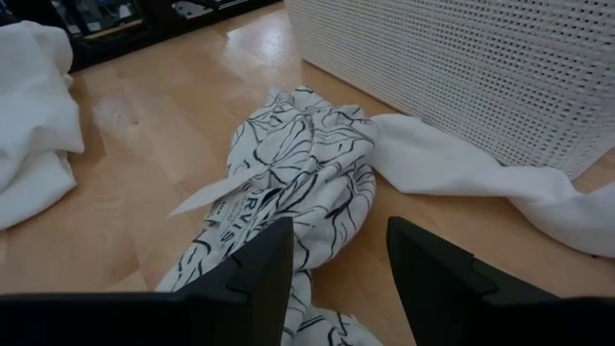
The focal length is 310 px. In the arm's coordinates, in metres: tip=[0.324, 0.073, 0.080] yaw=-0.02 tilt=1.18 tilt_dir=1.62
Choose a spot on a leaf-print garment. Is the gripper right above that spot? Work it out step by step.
Leaf-print garment: at (289, 193)
Spot straight below the gripper: (358, 320)
Offset right in the image ≈ -0.028 m
Offset up in the image ≈ 0.049 m
Image right, in the arm's axes = (cos(yaw), sin(yaw)) = (cos(-0.02), sin(-0.02)) = (1.000, -0.020)
Image up, in the arm's axes = (-sin(yaw), cos(yaw)) = (0.020, 1.000)
Move = offset right × image right + offset up × image up = -0.028 × (1.000, -0.020) + 0.049 × (0.020, 1.000) = (-0.027, 0.050) m
Target = tip + move = (0.324, 0.073) + (-0.027, 0.050) = (0.297, 0.123) m
Distance to move = √((-0.027)² + 0.050²) = 0.057 m
Lined up (within 0.02 m)? 0.057 ≥ 0.02, so no
